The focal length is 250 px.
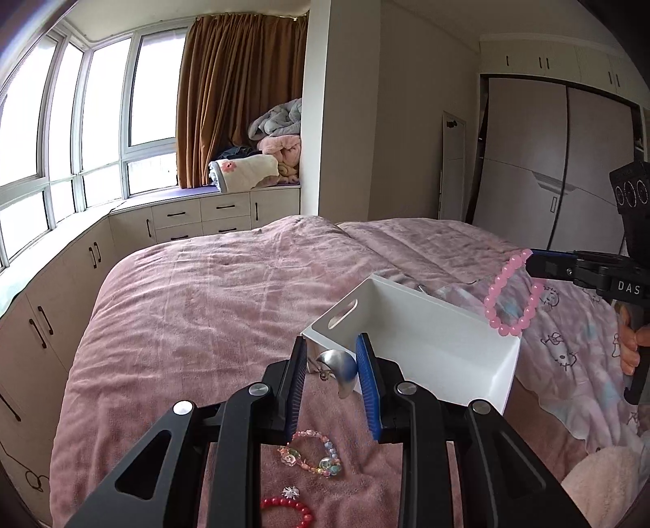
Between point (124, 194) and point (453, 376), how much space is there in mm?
2567

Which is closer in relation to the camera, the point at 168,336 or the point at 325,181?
the point at 168,336

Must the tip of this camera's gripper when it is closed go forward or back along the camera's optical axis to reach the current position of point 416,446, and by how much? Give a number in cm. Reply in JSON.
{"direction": "back", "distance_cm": 7.6}

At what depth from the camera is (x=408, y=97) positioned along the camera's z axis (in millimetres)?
1493

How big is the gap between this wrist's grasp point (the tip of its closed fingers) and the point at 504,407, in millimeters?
247

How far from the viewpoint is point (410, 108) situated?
5.074ft

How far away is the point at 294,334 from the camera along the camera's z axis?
45.7cm

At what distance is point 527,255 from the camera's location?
0.154 meters

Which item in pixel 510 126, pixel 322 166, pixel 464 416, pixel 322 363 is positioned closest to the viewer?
pixel 464 416

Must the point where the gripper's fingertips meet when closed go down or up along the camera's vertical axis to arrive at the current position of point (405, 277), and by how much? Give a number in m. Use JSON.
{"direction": "up", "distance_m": 0.043}

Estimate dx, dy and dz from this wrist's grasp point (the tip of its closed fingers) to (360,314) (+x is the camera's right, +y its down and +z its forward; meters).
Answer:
(0.061, 0.028, 0.329)

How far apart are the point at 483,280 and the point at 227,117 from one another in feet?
6.873

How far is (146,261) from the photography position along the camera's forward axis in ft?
2.053

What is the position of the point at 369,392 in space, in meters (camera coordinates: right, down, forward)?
(0.015, 0.040, 0.082)

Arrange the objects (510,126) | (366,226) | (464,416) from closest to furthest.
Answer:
(464,416) < (366,226) < (510,126)

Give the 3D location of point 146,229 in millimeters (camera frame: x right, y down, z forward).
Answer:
(-1251, -350, 1363)

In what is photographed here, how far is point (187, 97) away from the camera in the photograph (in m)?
1.388

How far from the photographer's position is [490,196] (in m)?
2.035

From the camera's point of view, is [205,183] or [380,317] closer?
[380,317]

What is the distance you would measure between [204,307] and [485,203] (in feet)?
8.682

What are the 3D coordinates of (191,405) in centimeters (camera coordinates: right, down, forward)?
(-4.5, 4.2, 6.7)

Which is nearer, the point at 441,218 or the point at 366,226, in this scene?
the point at 366,226

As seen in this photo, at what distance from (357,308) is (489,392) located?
284 mm

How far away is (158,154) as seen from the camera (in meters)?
1.598

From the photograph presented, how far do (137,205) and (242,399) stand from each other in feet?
5.980

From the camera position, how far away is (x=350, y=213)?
165.4 cm

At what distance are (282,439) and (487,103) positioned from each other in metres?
2.965
